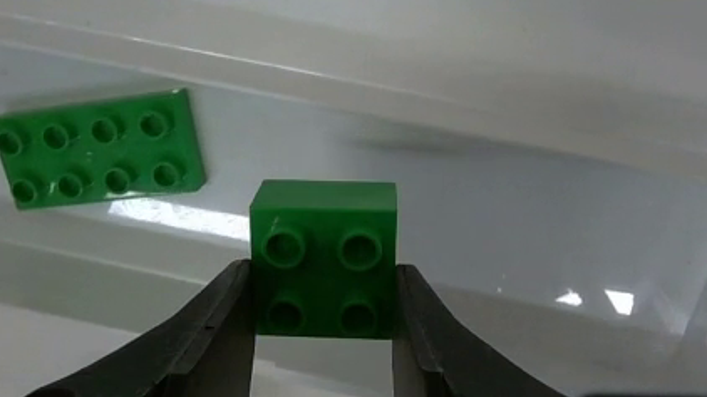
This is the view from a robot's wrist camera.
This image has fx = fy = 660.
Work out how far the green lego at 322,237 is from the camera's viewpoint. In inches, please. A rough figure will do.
6 in
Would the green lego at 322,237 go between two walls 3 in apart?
Yes
